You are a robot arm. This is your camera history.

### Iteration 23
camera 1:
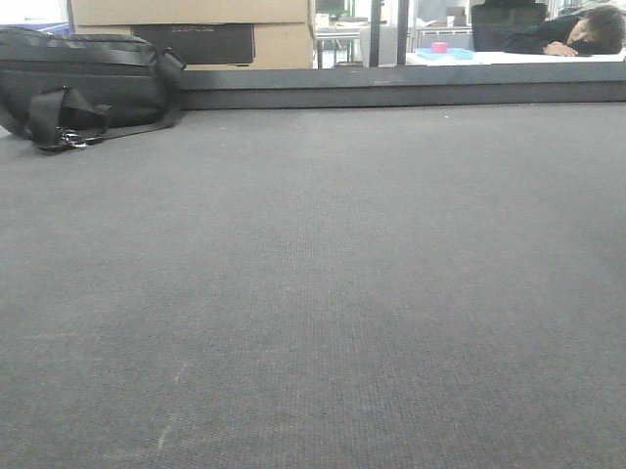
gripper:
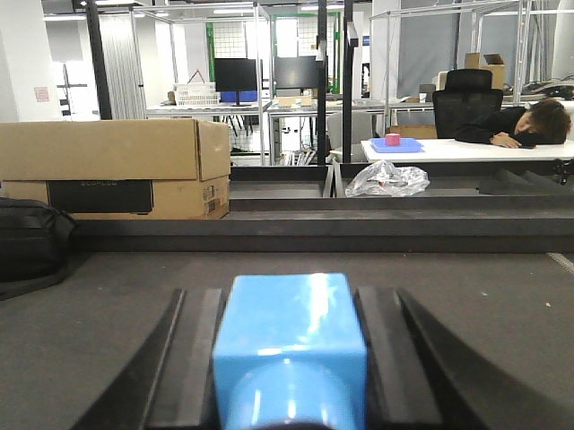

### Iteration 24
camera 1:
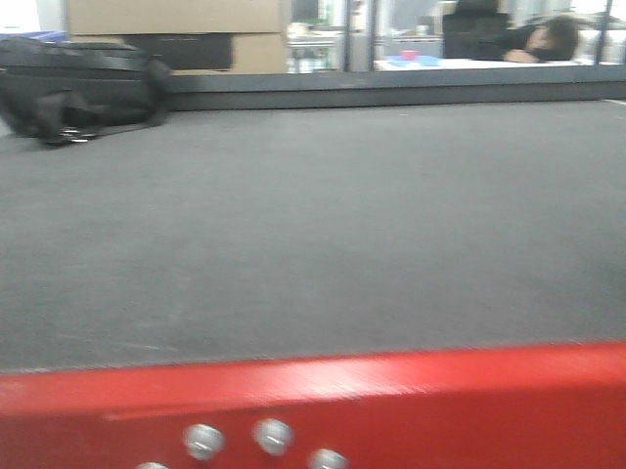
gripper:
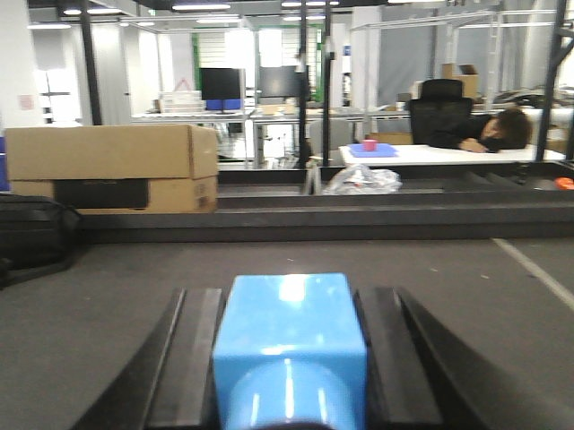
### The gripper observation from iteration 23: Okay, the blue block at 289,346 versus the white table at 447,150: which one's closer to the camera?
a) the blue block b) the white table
a) the blue block

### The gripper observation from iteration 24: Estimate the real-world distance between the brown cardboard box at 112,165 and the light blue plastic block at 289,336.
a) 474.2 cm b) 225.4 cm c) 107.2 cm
c) 107.2 cm

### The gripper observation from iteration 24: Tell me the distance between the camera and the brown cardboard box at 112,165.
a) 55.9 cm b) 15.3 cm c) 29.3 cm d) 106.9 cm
d) 106.9 cm

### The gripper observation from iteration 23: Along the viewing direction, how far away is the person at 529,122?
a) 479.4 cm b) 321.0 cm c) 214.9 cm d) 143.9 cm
c) 214.9 cm

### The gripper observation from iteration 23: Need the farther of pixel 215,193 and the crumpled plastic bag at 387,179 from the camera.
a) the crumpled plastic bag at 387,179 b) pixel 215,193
a) the crumpled plastic bag at 387,179

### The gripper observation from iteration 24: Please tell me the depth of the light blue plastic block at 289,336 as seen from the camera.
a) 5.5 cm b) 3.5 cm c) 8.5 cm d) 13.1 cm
c) 8.5 cm

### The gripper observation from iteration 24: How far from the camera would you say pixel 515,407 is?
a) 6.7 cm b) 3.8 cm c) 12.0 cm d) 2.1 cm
a) 6.7 cm

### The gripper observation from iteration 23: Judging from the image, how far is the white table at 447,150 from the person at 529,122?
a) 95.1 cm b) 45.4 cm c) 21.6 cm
b) 45.4 cm

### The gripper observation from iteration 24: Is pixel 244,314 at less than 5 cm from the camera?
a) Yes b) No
b) No

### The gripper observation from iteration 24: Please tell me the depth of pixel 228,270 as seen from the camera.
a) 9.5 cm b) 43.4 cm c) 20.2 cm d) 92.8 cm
d) 92.8 cm

